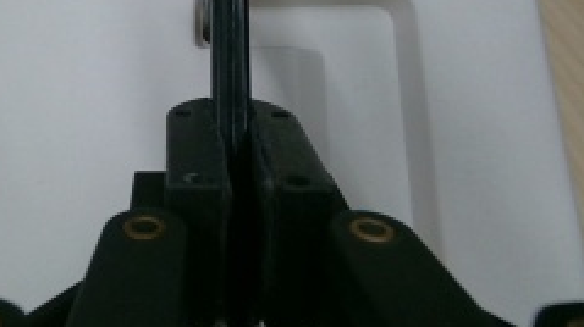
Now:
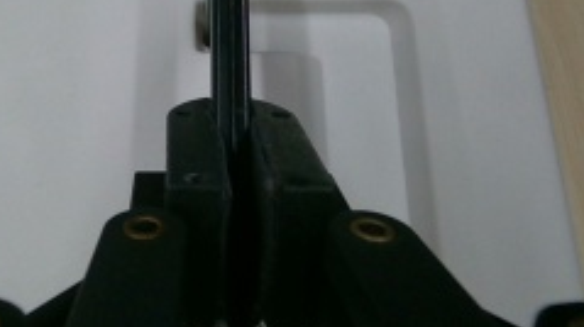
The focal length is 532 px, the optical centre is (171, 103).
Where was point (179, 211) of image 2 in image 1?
on the gripper
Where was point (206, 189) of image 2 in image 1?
on the gripper
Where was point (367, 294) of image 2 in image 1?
on the gripper
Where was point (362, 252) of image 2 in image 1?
on the gripper
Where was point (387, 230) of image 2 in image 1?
on the gripper
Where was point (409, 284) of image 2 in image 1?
on the gripper
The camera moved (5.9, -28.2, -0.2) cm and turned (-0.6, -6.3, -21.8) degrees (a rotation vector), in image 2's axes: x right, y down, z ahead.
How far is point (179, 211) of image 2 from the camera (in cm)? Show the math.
Same point in image 1: it moves with the camera, so can't triangulate
Depth by eye ≈ 7.6 cm
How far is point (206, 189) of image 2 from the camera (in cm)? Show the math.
Same point in image 1: it moves with the camera, so can't triangulate
Depth by eye ≈ 7.5 cm
